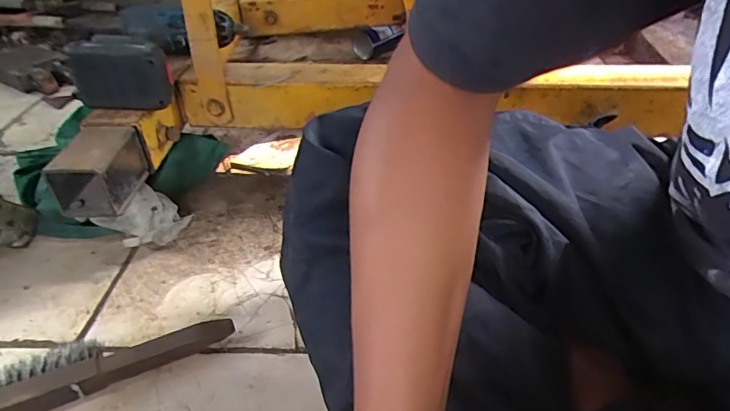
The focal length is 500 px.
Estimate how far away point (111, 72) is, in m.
0.56
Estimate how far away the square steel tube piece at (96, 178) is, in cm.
55.9
